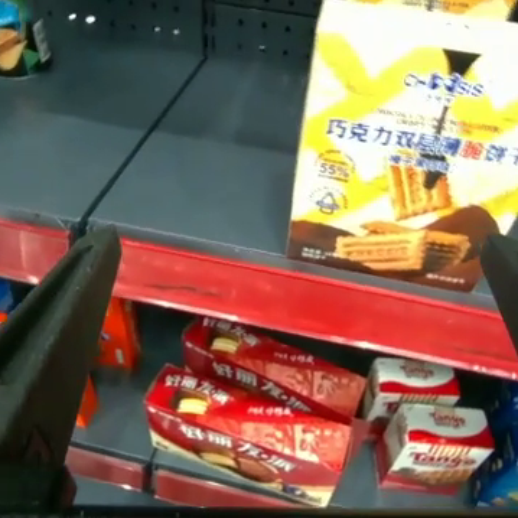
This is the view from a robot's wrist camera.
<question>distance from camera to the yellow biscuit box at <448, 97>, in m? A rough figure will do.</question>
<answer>About 0.20 m from the camera.</answer>
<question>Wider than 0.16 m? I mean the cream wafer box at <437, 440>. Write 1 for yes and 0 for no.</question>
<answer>0</answer>
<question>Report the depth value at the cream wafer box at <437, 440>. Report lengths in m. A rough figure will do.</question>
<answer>Roughly 0.49 m.</answer>
